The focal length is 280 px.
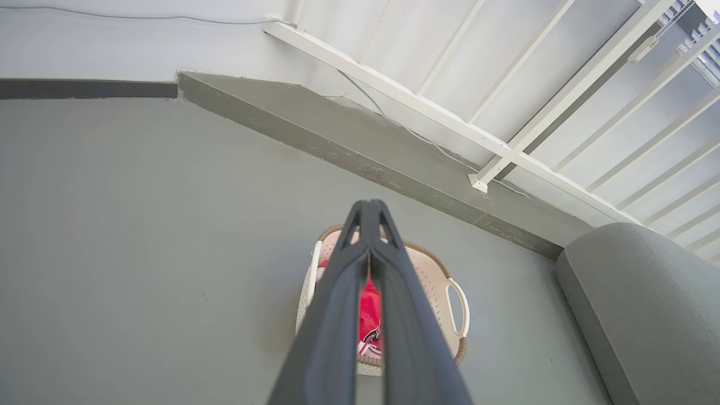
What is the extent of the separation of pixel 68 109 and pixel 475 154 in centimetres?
135.8

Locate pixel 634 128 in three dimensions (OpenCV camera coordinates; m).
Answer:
(0.973, -0.233, 0.922)

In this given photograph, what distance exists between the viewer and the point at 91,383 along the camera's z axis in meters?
0.334

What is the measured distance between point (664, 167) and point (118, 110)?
180.1cm

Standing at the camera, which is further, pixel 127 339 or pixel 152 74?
pixel 152 74

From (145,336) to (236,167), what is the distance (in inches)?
16.00

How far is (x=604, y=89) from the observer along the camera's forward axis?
976mm

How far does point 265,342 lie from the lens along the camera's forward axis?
1.518 feet

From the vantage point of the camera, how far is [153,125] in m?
0.659

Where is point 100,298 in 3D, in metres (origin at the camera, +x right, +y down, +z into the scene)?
(-0.395, 0.160, 0.398)

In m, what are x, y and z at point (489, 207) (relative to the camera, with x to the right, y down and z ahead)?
(0.473, 0.048, 0.993)

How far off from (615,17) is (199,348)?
145.2cm

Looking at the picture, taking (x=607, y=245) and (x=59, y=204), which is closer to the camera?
(x=59, y=204)

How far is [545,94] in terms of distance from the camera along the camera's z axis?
3.508ft

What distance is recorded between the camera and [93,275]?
0.412 meters

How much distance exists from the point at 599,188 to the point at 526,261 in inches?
16.94

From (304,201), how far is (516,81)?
0.932 metres

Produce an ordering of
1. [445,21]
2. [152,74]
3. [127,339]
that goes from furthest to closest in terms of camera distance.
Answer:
[445,21], [152,74], [127,339]

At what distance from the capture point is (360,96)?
43.25 inches

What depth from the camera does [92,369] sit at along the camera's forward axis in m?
0.344

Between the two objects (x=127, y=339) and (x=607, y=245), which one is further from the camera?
(x=607, y=245)

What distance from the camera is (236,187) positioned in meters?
0.649

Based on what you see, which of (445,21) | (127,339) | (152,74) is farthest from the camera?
(445,21)
